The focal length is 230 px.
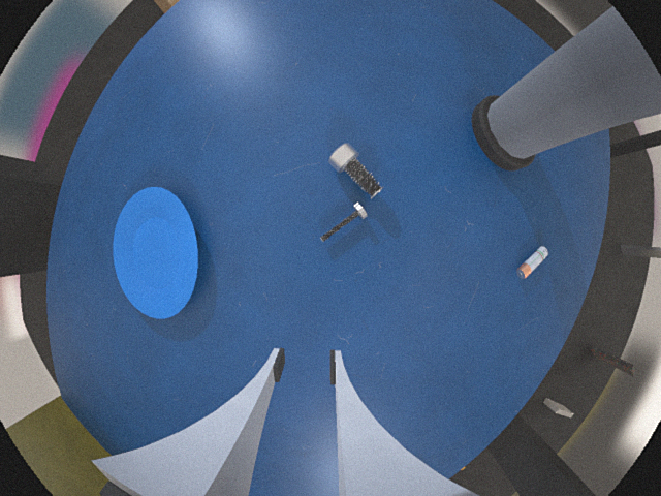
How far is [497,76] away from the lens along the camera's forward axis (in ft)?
0.623

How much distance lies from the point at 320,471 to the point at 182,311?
29.4cm

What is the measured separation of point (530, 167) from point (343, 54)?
258 millimetres

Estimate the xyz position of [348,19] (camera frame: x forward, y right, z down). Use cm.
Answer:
(19.2, 2.3, -29.2)

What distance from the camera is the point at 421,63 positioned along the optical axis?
0.635 ft

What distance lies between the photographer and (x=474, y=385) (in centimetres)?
21.1

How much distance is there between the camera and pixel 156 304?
20.3 centimetres

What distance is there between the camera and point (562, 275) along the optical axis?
20.1 cm

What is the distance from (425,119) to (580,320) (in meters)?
2.381

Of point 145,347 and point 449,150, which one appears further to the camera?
point 145,347

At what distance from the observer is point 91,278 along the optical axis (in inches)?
8.57

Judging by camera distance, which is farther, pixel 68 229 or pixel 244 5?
pixel 68 229

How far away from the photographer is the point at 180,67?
0.199 meters

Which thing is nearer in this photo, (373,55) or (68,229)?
(373,55)

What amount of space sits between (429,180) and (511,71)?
0.250 metres

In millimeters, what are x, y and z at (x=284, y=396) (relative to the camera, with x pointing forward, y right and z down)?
(216, -51, 163)

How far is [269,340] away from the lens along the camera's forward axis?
0.697ft
